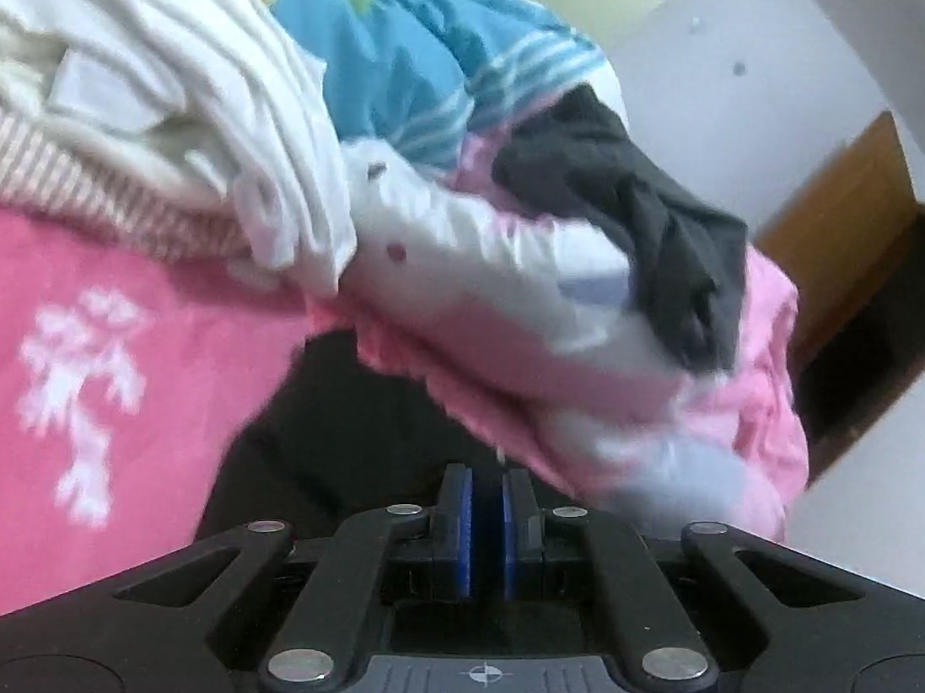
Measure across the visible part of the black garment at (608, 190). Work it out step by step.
True span ≈ 32.3 cm
Edges: (534, 117), (738, 320)
Span in the image = √((738 - 534)² + (320 - 117)²) = 288 px
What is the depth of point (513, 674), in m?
0.060
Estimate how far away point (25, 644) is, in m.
0.053
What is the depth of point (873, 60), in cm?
229.8
